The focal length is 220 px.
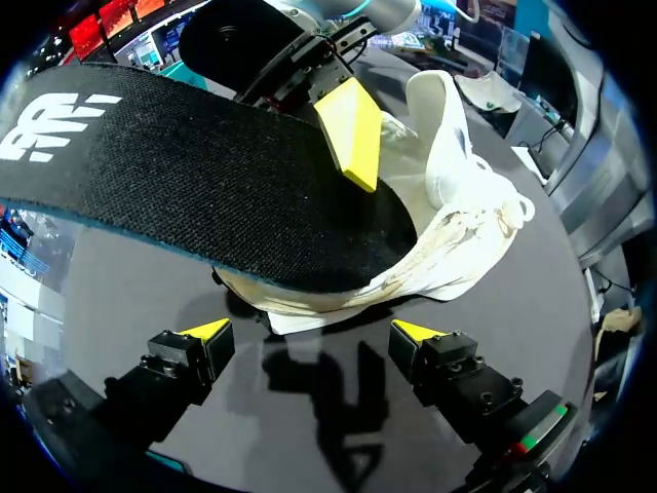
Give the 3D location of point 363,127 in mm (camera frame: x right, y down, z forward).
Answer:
(16, -44, 71)

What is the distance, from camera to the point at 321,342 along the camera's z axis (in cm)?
16.8

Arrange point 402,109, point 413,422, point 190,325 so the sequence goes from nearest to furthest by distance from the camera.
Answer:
point 413,422 < point 190,325 < point 402,109

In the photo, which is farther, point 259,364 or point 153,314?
point 153,314

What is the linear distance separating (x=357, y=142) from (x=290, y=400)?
7.32 inches

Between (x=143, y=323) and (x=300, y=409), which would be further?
(x=143, y=323)

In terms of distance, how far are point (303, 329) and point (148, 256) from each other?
0.227 metres

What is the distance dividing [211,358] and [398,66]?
0.742 metres

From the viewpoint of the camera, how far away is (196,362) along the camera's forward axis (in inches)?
2.40

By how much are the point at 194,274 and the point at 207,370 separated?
0.535 ft

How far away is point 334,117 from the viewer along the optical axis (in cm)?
7.4

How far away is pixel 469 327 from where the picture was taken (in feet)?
0.521

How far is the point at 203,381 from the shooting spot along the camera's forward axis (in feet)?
0.206

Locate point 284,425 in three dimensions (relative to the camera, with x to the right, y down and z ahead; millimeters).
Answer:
(-31, 152, 135)

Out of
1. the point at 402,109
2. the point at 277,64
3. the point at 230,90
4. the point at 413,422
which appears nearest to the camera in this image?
the point at 277,64

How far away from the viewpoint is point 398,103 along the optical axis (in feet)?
1.065

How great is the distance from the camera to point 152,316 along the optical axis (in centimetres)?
18.3

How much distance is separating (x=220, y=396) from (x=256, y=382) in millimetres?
42

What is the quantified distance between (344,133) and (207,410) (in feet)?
0.780

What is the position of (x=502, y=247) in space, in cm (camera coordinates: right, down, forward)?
(15.4, 0.1, 13.8)

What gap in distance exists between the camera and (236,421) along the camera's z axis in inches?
5.35

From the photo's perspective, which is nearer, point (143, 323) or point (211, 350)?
point (211, 350)

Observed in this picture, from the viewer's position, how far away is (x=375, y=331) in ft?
0.554
